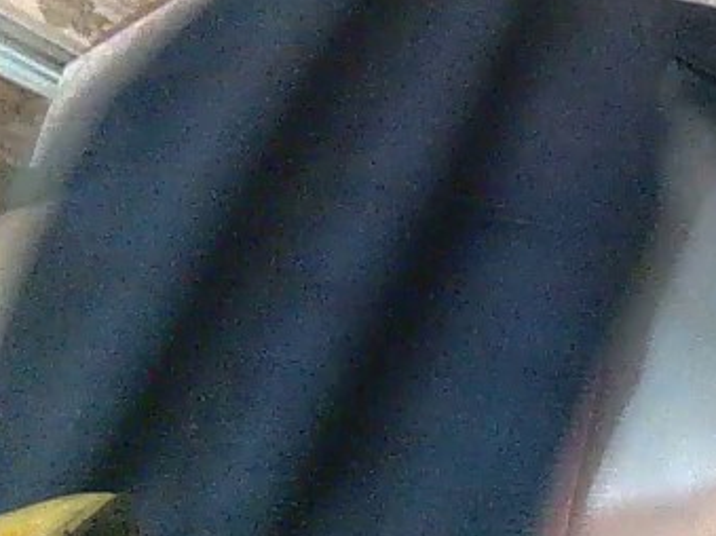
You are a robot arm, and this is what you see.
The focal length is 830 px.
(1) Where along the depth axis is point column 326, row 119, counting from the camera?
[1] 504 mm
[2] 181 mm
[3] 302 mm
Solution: 2
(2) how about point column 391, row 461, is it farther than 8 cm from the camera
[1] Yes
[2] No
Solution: 1
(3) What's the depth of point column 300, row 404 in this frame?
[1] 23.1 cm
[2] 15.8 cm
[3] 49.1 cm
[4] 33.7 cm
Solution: 2
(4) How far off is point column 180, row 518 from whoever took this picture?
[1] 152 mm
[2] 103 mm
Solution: 1
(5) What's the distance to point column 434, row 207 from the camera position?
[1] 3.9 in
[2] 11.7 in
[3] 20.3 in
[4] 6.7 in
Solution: 4
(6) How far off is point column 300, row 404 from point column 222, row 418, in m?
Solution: 0.014 m
